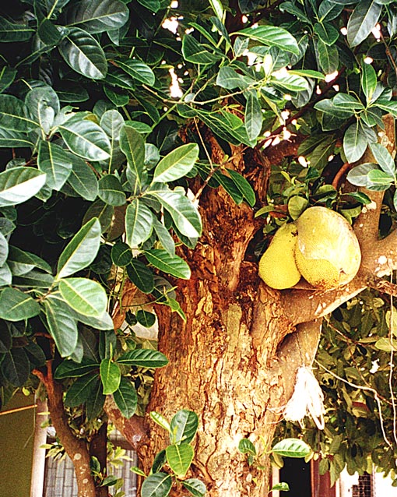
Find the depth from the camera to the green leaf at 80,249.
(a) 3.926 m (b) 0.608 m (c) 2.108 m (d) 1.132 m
c

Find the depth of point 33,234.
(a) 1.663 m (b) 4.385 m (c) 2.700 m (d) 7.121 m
c

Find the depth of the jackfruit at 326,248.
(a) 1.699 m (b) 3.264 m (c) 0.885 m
b

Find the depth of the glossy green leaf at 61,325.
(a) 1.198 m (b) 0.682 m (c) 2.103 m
c

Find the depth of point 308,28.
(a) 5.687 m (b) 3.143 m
b

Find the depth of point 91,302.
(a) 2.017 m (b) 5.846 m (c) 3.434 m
a

